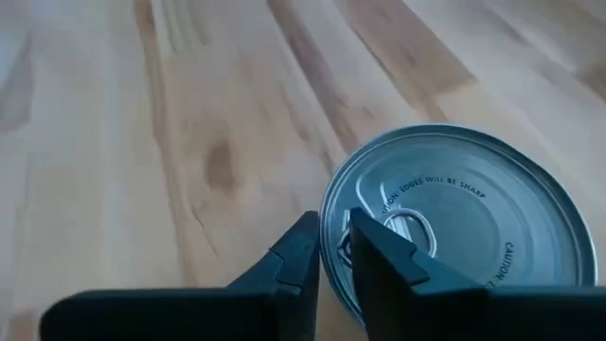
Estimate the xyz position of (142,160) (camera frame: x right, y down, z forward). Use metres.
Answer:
(-0.089, -0.006, 0.164)

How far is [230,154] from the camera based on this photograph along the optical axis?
0.159 m

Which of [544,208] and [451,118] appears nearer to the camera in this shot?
[544,208]

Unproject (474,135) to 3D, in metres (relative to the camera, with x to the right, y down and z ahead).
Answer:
(0.065, -0.014, 0.119)

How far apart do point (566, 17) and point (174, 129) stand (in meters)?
0.231

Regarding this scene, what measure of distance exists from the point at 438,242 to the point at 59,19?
30.6 centimetres

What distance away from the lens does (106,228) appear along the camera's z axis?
0.148 meters

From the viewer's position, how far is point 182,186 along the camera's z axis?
0.504ft

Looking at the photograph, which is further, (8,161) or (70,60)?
(70,60)

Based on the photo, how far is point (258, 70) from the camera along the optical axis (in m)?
0.184

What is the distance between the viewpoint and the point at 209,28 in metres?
0.207

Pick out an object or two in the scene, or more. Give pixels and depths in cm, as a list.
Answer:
- tin (473, 208): 11.7 cm

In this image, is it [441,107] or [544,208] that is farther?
[441,107]

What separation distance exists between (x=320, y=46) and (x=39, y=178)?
175 mm

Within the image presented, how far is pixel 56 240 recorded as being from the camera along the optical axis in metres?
0.148

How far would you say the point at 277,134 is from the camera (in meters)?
0.161

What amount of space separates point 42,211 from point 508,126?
23.8 centimetres

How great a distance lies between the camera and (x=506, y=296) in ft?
0.116
